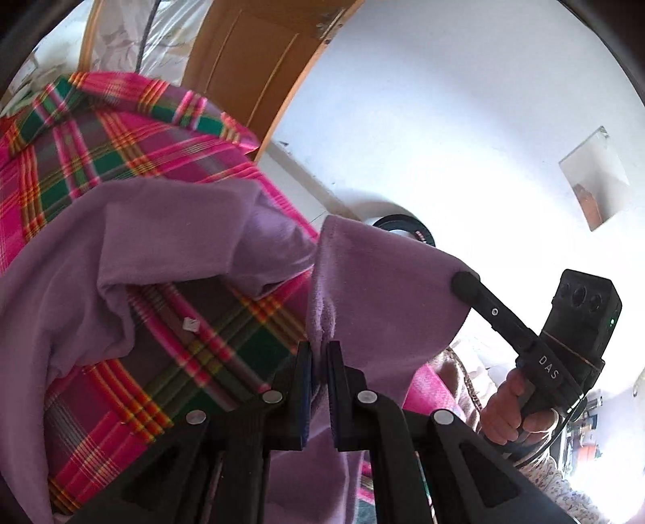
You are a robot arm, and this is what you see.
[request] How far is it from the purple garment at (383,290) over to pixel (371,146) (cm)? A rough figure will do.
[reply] 119 cm
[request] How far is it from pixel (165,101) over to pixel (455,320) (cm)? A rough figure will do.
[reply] 43 cm
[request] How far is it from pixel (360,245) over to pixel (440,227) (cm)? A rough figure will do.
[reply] 121 cm
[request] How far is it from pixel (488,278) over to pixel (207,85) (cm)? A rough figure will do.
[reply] 201 cm
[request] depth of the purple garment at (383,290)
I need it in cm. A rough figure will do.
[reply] 15 cm
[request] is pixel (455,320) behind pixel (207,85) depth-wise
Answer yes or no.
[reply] no
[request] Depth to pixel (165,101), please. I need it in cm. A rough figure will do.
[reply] 23 cm
